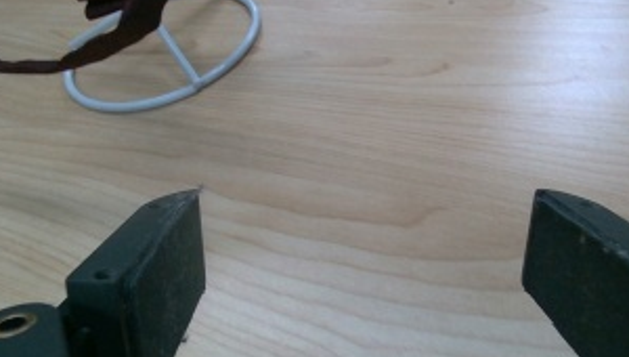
What's the as-the-crow-flies distance from pixel (602, 194) to pixel (277, 7)?
A) 0.24 metres B) 0.11 metres C) 0.03 metres D) 0.06 metres

A

Compute the depth of pixel (170, 61) in camera coordinates.
A) 0.56 metres B) 0.30 metres

B

i need the depth for pixel (208, 3)
A) 0.34 metres B) 0.72 metres

A

Depth to pixel (158, 99), please.
A) 0.46 metres B) 0.16 metres C) 0.27 metres D) 0.80 metres

C

Is the camera closer to pixel (263, 322) than to pixel (277, 7)?
A) No B) Yes

B

I'd like the distance from the camera to pixel (512, 95).
A) 0.23 metres B) 0.12 metres

A

Need depth of pixel (602, 194) from the camera.
A) 0.12 metres B) 0.18 metres

B

